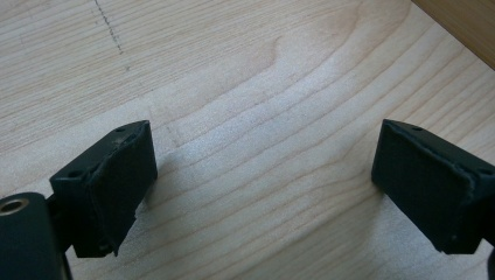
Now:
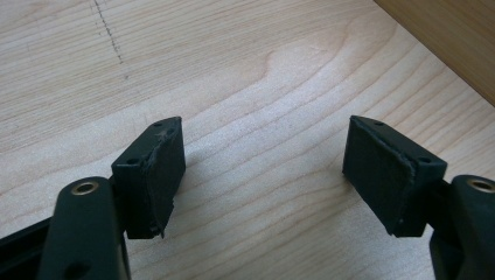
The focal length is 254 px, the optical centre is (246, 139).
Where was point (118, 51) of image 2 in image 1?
[117, 41]
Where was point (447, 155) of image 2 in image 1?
[469, 142]
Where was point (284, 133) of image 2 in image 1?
[296, 123]
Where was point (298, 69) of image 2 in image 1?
[308, 55]
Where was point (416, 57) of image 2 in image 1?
[432, 39]
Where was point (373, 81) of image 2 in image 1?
[387, 65]
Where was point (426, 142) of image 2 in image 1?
[446, 128]
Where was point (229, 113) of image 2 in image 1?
[238, 104]
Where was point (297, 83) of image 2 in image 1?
[307, 70]
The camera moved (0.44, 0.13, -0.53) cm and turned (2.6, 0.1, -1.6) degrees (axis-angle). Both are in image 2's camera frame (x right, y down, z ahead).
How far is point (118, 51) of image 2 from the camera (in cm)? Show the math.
Same point in image 1: (117, 41)
Lens distortion: small
Without the rotation = (117, 41) rotated by (-2.6, -0.1, 1.6) degrees = (121, 50)
Parallax in x = 121 - 118 = 3 px, too small to triangulate
Depth ~ 13.1 cm
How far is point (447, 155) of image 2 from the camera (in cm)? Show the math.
Same point in image 1: (469, 142)
Lens distortion: small
Without the rotation = (469, 142) rotated by (-2.6, -0.1, 1.6) degrees = (468, 160)
Parallax in x = 468 - 447 = 21 px
Pixels from centre = 468 - 246 = 222 px
Depth = (focal length * move right - pixels from centre * move ahead) / parallax = (254 * 0.44 - 222 * (-0.53)) / 21 = (111.76 - (-117.66)) / 21 = 229.42 / 21 = 10.9 cm
